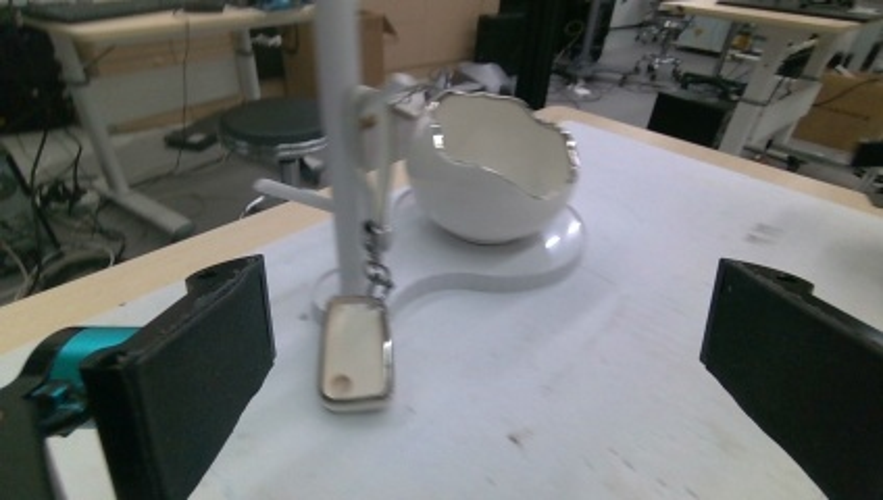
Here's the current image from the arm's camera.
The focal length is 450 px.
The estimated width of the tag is 4.0 cm.
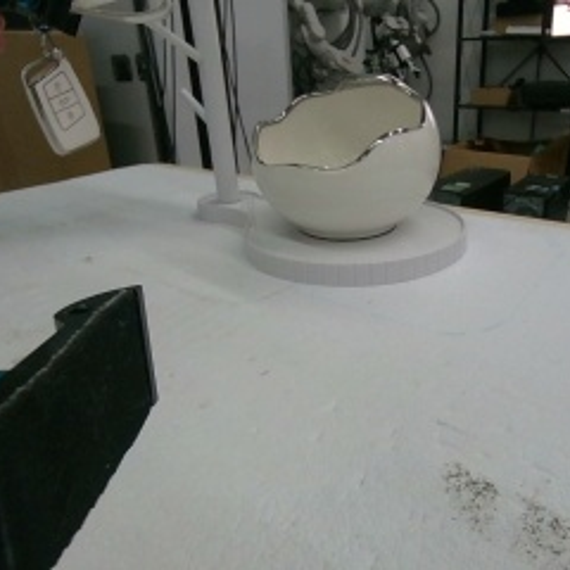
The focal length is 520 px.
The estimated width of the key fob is 3.4 cm.
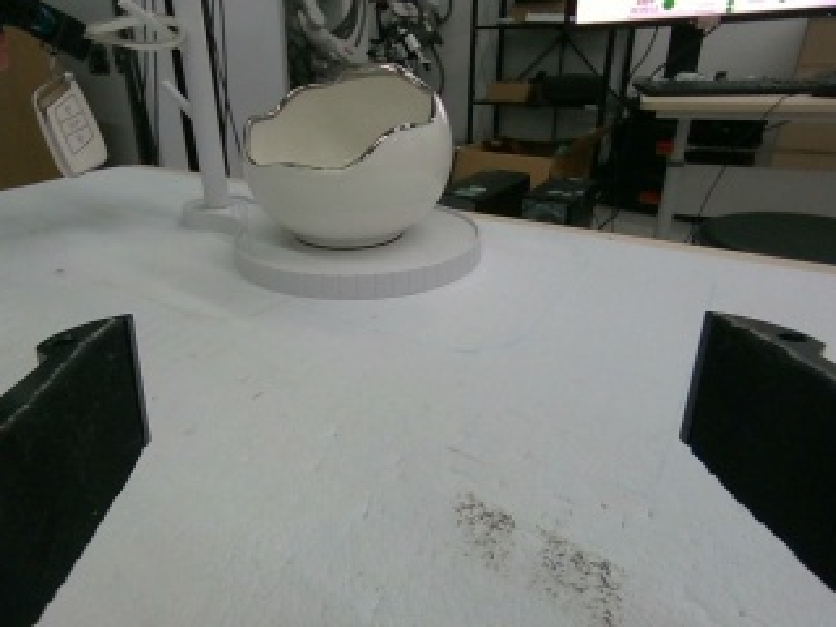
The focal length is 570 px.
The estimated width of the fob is 3.8 cm.
